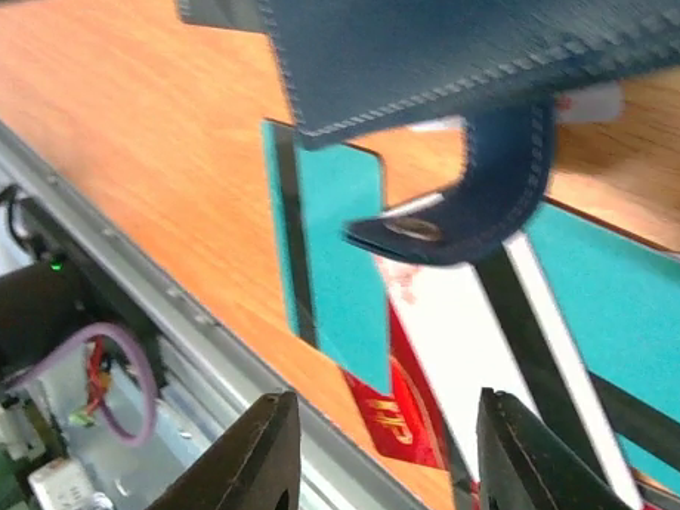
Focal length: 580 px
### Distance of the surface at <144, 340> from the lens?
Around 14.1 inches

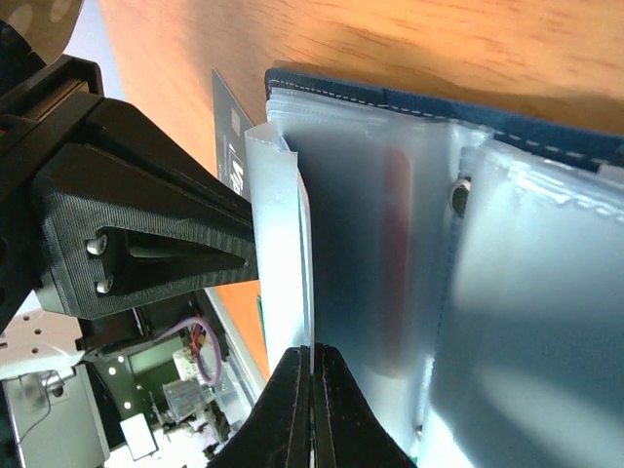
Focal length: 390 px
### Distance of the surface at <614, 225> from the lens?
Around 1.9 inches

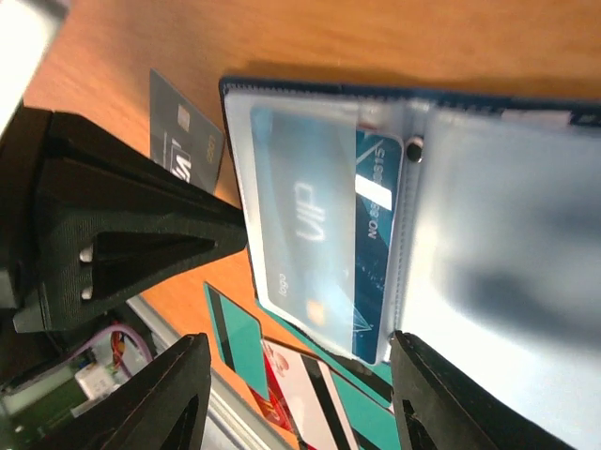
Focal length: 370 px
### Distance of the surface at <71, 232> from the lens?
Around 4.2 inches

